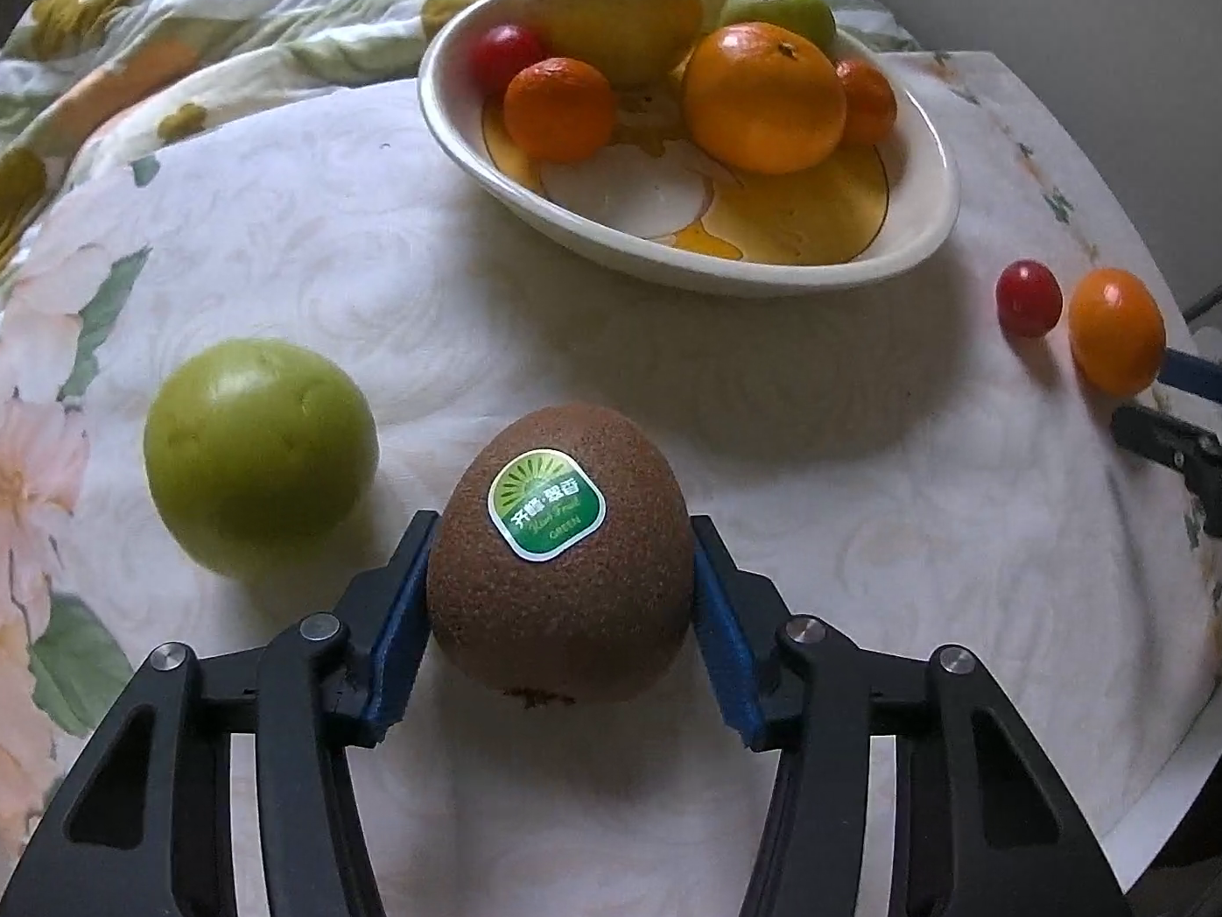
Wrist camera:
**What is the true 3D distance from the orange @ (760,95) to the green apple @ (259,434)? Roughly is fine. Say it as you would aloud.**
one hundred fifty-nine millimetres

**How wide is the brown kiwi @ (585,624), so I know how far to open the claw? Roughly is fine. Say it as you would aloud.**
forty-eight millimetres

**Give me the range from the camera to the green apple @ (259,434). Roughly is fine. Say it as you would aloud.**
eighty-seven millimetres

